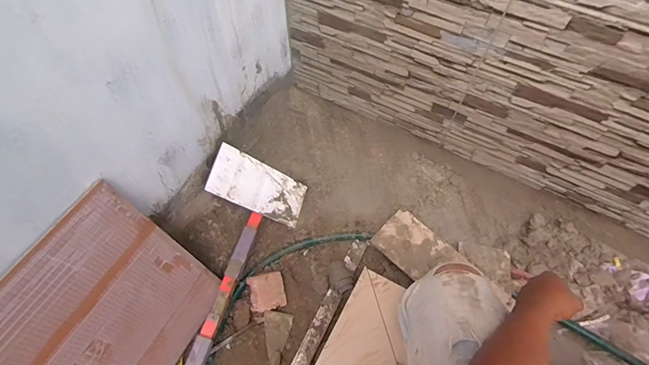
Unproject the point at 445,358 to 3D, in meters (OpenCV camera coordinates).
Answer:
(0.158, 0.230, 0.475)

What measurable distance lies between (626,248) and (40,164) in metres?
1.103

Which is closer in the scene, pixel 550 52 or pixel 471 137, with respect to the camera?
pixel 550 52

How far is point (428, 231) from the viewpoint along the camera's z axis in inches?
33.79

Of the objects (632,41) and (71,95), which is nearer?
(71,95)

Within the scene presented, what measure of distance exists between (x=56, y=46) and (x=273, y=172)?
49.7cm

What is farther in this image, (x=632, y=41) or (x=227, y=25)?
(x=227, y=25)

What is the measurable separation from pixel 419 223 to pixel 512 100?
34.0 centimetres

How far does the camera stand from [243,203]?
0.793m

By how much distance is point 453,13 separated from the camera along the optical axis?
23.26 inches

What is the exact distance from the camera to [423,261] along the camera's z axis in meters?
0.827

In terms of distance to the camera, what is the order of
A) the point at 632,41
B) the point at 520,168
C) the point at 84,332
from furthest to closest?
the point at 520,168 > the point at 84,332 > the point at 632,41

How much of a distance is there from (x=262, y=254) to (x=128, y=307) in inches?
11.76

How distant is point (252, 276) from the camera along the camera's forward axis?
79.4 cm

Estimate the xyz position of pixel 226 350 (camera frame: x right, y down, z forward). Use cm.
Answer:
(-20.3, 34.8, 75.3)

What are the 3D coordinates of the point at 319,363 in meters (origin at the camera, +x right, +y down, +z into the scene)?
(-0.009, 0.312, 0.627)

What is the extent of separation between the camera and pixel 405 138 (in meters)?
0.927

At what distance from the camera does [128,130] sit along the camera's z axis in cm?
53.0

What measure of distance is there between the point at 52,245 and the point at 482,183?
2.848 feet

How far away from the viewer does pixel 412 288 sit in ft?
1.998

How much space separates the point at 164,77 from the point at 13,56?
200mm

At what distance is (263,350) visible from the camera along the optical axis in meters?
0.758

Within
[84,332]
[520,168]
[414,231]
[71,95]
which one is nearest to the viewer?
[71,95]
